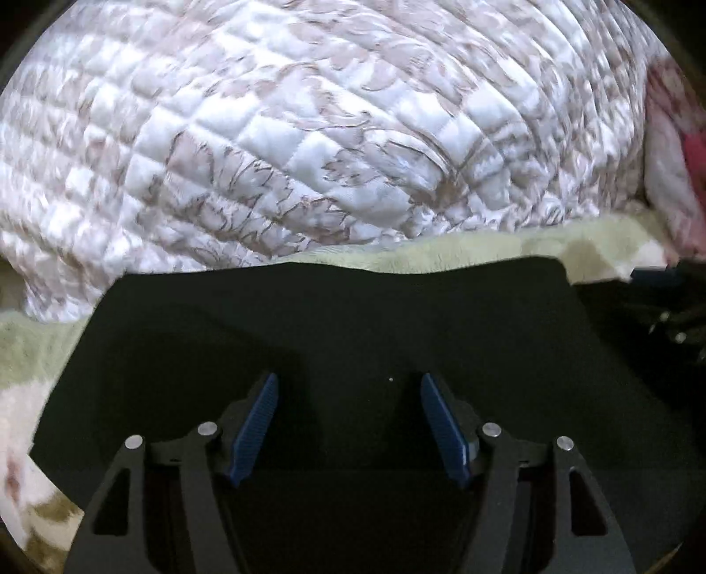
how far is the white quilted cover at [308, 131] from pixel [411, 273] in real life Roughly 10.4 centimetres in a straight line.
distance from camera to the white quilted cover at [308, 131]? That's 13.7 centimetres.
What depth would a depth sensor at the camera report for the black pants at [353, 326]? Close to 12.7 centimetres.
